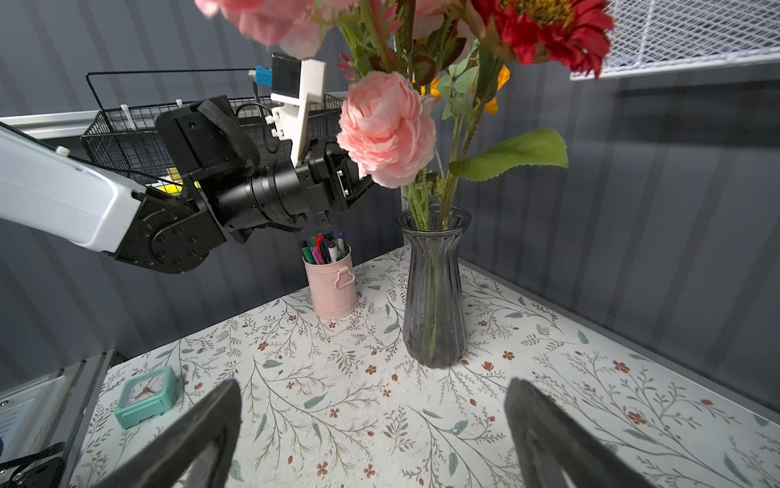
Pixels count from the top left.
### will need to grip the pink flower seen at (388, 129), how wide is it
68 mm

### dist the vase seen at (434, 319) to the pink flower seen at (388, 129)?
277 mm

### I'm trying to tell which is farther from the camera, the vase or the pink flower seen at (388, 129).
the vase

